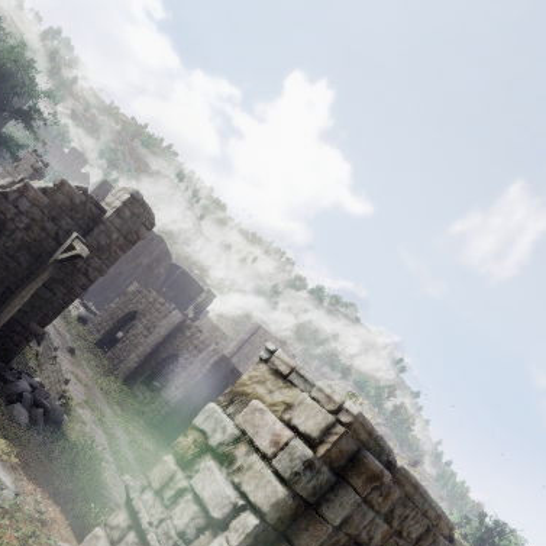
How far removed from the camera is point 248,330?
178 ft

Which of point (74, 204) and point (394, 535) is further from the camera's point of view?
point (74, 204)

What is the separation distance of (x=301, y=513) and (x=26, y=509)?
567cm

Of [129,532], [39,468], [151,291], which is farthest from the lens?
[151,291]

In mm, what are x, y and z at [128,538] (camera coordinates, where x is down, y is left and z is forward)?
(4627, 2522, 7276)

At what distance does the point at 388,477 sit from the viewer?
7106mm

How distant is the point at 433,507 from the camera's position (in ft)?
29.0

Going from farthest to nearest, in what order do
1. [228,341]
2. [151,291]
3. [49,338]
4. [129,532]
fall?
[228,341] > [151,291] > [49,338] > [129,532]

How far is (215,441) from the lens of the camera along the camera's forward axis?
7762mm

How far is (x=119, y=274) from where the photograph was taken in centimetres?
5617

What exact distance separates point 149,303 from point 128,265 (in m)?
26.0

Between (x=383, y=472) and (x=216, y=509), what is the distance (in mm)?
2621

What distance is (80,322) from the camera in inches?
1364

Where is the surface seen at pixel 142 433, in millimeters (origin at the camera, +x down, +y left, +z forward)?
(8025, 6510, 21511)

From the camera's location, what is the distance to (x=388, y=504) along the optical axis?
7.94m

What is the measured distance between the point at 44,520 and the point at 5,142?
37462mm

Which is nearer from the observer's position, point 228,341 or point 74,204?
point 74,204

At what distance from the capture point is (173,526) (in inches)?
276

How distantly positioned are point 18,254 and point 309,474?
11178 mm

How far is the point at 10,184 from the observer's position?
41.9ft

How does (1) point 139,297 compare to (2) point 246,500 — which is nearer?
(2) point 246,500

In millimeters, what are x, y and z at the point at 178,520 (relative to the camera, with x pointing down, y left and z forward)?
(4094, 1555, 7028)

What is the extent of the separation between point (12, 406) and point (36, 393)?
6.29 feet
